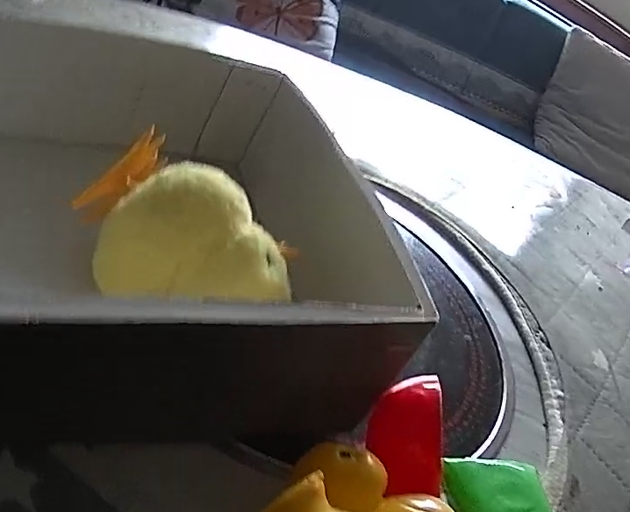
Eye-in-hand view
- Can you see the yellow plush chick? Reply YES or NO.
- YES
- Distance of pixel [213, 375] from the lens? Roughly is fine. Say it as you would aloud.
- twenty centimetres
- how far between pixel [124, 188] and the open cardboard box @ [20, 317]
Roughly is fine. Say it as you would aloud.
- eleven centimetres
